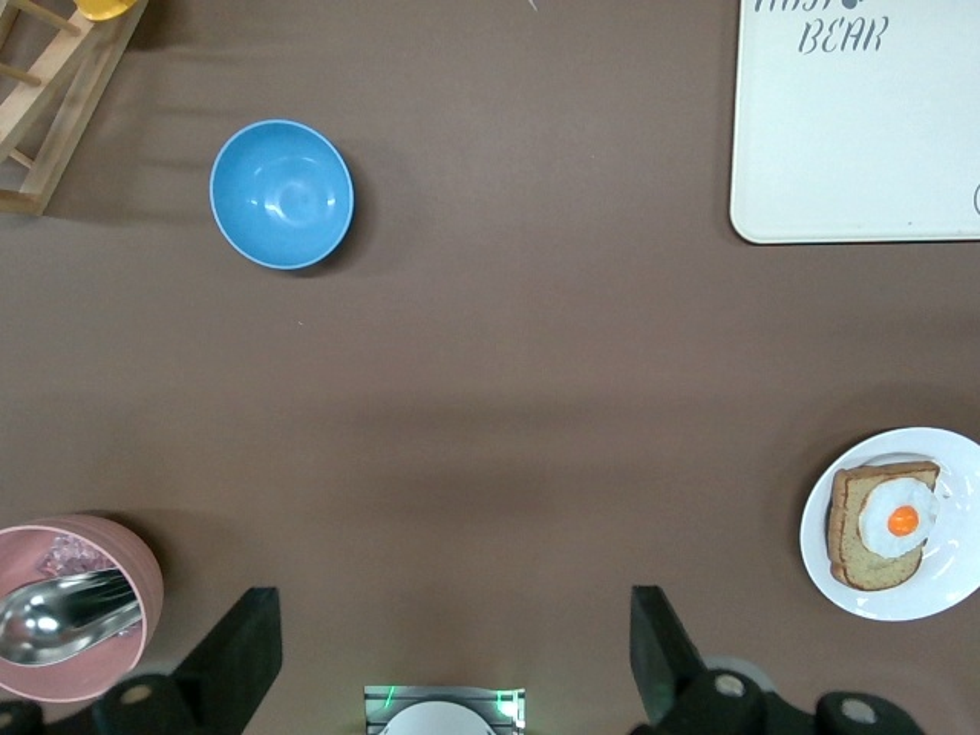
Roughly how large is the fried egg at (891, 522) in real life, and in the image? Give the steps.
Real size ≈ 8.8 cm
Endpoints: (867, 547), (927, 486)
Size in the image = sqrt((927 - 867)^2 + (547 - 486)^2) = 86 px
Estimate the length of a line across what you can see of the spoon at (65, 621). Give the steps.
Real size ≈ 8.1 cm
Endpoints: (52, 579), (76, 652)
Size in the image = sqrt((76 - 52)^2 + (652 - 579)^2) = 77 px
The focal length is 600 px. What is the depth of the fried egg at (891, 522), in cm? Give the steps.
Distance from the camera = focal length * real size / size in the image = 600 * 8.8 / 86 = 61.4 cm
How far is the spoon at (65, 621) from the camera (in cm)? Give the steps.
Distance from the camera = focal length * real size / size in the image = 600 * 8.1 / 77 = 63.1 cm
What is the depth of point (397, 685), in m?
0.702
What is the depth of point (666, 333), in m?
0.616
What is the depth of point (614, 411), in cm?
63.3
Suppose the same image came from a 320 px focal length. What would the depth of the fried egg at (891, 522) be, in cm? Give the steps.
Distance from the camera = focal length * real size / size in the image = 320 * 8.8 / 86 = 32.7 cm
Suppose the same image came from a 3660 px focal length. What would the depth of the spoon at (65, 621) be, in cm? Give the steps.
Distance from the camera = focal length * real size / size in the image = 3660 * 8.1 / 77 = 385.0 cm
